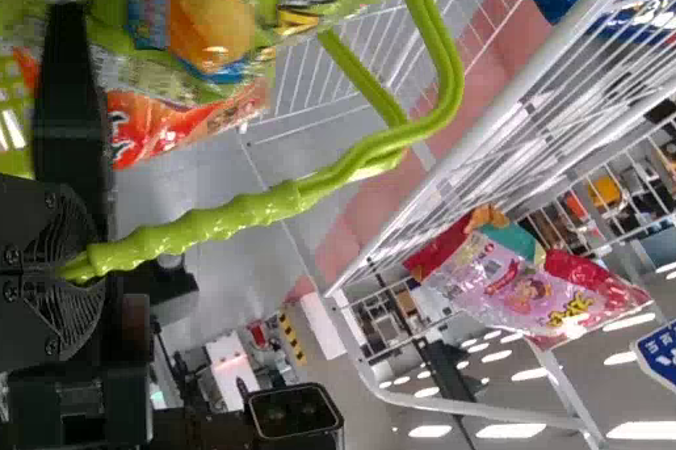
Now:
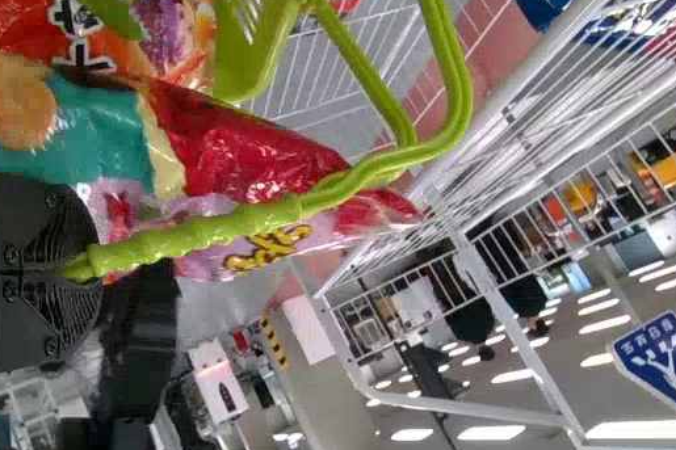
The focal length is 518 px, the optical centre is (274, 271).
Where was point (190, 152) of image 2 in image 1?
moved
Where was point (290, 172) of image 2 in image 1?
moved
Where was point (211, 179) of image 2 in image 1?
moved
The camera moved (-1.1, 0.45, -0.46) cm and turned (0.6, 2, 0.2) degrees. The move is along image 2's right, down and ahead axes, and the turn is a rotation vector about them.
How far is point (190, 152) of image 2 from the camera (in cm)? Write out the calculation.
In image 1: it moved, so can't triangulate
Estimated depth ≈ 19.2 cm
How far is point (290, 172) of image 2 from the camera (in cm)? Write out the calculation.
In image 1: it moved, so can't triangulate
Estimated depth ≈ 19.5 cm
